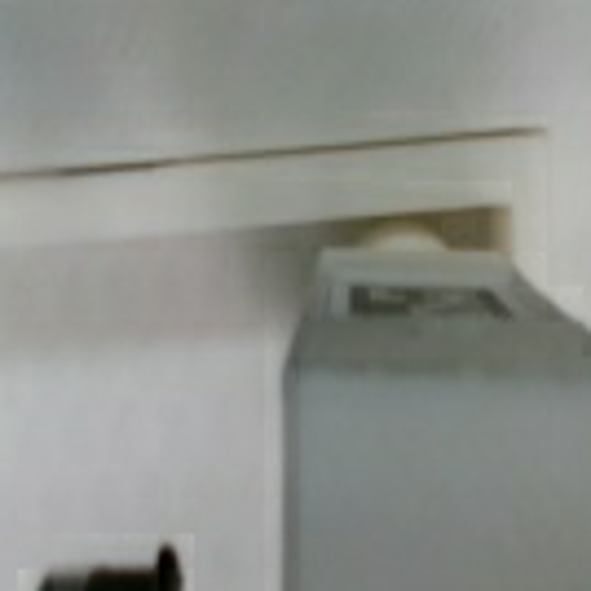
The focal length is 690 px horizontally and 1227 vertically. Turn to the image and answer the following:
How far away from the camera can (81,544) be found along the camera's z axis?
154 mm

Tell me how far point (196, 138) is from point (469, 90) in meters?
0.047

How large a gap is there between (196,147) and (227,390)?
0.124ft

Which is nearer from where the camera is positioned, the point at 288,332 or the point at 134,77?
the point at 134,77

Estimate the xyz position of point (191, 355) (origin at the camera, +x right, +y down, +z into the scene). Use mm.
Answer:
(-21, 7, 148)

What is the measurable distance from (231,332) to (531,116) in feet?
0.217

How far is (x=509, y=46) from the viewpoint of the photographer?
0.114 metres

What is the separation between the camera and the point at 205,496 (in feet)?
0.494

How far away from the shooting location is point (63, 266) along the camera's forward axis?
0.150 m

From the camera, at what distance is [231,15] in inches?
4.64

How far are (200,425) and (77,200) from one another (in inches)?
1.56

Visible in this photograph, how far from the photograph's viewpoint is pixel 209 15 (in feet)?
0.388

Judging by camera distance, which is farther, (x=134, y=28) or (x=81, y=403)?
(x=81, y=403)

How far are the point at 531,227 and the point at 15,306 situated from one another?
0.104 m

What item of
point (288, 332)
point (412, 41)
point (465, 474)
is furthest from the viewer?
point (288, 332)

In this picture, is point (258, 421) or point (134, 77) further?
point (258, 421)

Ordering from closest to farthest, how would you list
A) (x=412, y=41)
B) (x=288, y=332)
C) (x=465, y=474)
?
(x=465, y=474) < (x=412, y=41) < (x=288, y=332)

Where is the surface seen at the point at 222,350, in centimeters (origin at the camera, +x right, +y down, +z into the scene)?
(-1.5, 0.6, 14.8)

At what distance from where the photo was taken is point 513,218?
116mm

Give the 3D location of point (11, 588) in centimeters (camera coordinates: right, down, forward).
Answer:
(-5.9, 3.4, 15.6)

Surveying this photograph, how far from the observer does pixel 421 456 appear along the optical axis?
2.52 inches

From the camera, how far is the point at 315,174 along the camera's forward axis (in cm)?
11.9

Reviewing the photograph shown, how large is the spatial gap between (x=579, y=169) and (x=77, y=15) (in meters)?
0.086
